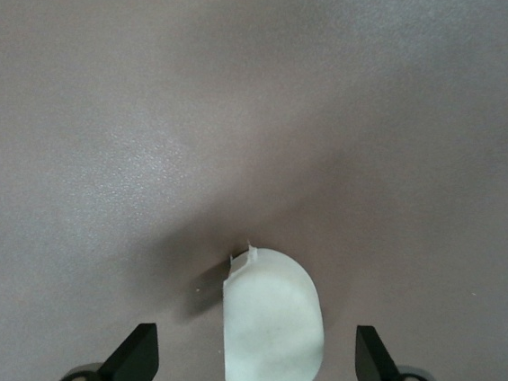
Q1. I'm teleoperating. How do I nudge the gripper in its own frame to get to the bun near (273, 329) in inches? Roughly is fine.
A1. It needs 0 in to the right, 1 in up and 1 in back.

